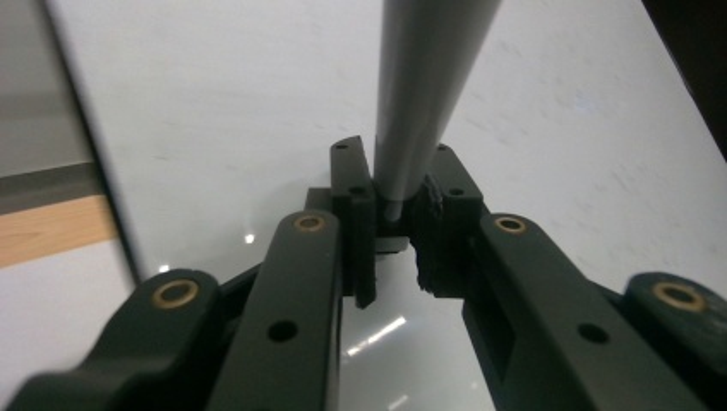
The surface at <575, 88> nearer to the lens than the grey cylindrical marker @ <424, 95>? Answer: No
Does the surface at <626, 256> lie beyond 10 cm of the camera? Answer: Yes
Is it more than 5 cm from the camera to the surface at <331, 125>? Answer: Yes
Is the gap between the camera and the surface at <441, 105> smaller than 13 cm? Answer: Yes
